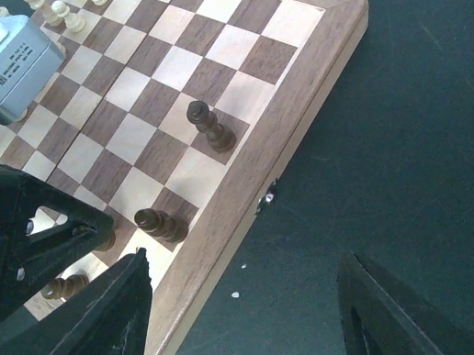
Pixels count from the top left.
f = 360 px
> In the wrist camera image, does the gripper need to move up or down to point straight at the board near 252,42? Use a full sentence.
To face the board head-on, the arm should shift in its camera frame up.
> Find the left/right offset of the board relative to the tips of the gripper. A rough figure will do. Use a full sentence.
The left/right displacement of the board relative to the tool tip is 7 millimeters to the right.
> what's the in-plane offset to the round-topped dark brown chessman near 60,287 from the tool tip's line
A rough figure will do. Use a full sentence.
To center the round-topped dark brown chessman near 60,287 on the tool axis, the gripper moves 104 millimeters to the left and 90 millimeters down.
